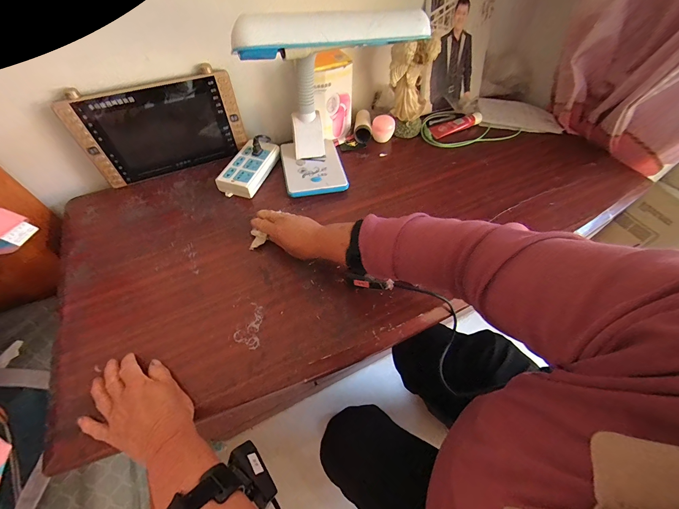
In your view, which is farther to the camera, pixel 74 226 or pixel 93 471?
pixel 74 226

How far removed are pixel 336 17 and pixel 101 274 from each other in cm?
53.5

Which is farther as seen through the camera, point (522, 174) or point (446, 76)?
point (446, 76)

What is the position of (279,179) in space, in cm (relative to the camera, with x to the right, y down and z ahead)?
(-13.3, -16.5, 64.0)

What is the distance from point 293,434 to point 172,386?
0.657 meters

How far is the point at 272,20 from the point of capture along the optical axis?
0.307 m

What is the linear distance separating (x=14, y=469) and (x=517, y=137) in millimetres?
1161

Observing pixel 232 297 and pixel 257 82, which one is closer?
pixel 232 297

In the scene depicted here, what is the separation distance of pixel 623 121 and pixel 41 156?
1.227 metres

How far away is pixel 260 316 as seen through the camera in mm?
455

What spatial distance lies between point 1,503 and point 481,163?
1021mm

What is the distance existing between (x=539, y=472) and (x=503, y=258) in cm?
17.4

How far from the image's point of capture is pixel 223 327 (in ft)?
1.461

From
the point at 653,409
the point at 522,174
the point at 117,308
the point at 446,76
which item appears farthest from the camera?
the point at 446,76

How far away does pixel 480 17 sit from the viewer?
28.63 inches

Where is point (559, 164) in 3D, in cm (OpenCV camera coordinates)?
(50.2, -20.6, 66.1)

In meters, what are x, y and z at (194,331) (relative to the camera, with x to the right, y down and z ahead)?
(-0.222, 0.118, 0.443)

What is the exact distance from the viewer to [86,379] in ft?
1.301

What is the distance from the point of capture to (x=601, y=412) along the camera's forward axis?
18.9 cm

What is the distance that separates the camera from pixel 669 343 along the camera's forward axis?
0.511 ft

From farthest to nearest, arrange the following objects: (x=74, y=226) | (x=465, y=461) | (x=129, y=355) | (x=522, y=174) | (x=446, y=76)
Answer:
(x=446, y=76)
(x=522, y=174)
(x=74, y=226)
(x=129, y=355)
(x=465, y=461)

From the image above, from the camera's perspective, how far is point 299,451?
87.8 cm

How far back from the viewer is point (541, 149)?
673 mm
